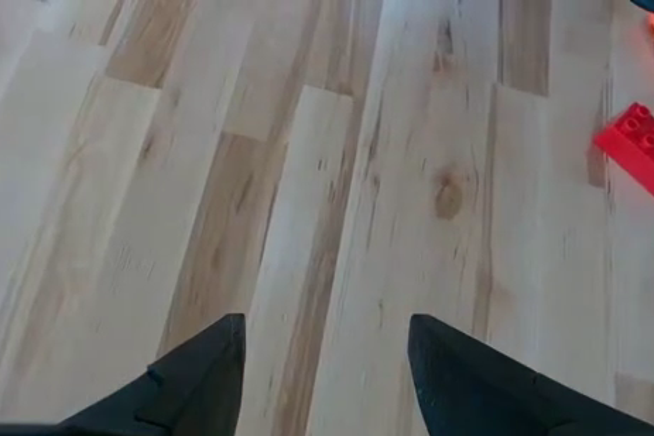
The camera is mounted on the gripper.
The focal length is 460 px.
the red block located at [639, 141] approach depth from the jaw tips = 225 mm
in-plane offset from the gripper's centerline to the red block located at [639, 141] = 228 mm to the right and 25 mm up
